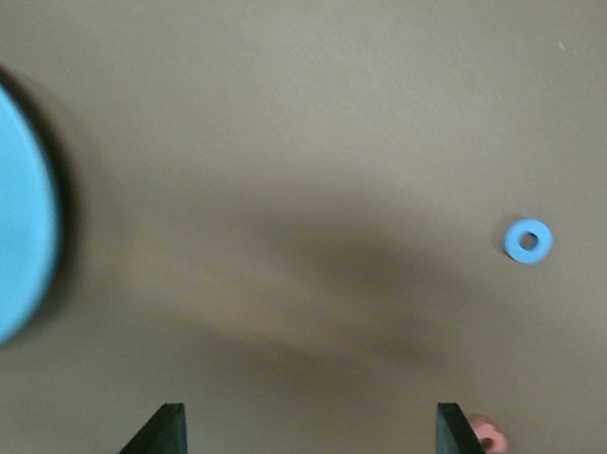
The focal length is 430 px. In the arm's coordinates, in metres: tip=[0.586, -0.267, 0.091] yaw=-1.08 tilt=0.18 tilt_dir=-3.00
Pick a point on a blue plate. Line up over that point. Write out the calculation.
Blue plate: pixel (22, 216)
Spot straight below the gripper: (332, 311)
Error right in the image ≈ -0.184 m
Error up in the image ≈ 0.060 m
Image right, in the arm's axes = (cos(yaw), sin(yaw)) = (cos(-1.08), sin(-1.08)) = (0.471, -0.882)
Image up, in the arm's axes = (-sin(yaw), cos(yaw)) = (0.882, 0.471)
Move = error right * image right + error up * image up = -0.184 * (0.471, -0.882) + 0.060 * (0.882, 0.471) = (-0.034, 0.191) m
Target = tip + move = (0.586, -0.267) + (-0.034, 0.191) = (0.552, -0.076) m
Length of the move = sqrt((-0.034)^2 + 0.191^2) = 0.194 m
Lined up already (within 0.02 m)? 0.194 >= 0.02, so no
